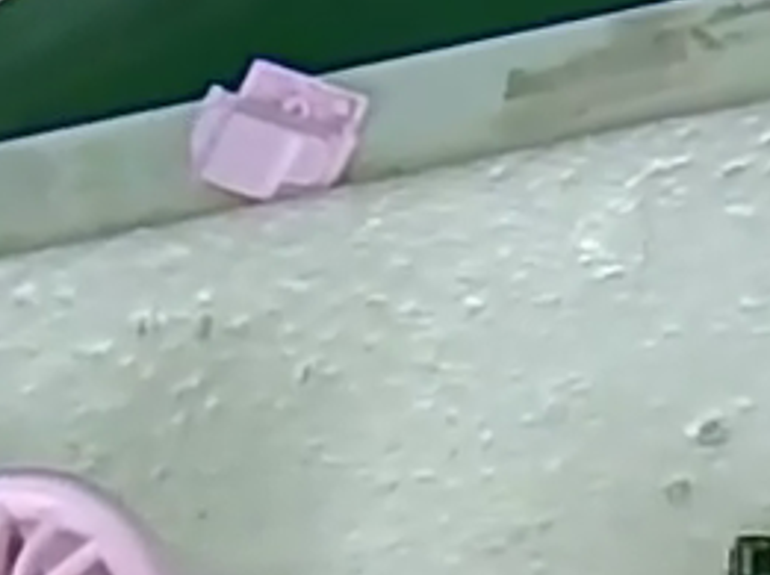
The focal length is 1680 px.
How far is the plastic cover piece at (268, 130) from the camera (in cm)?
37.8
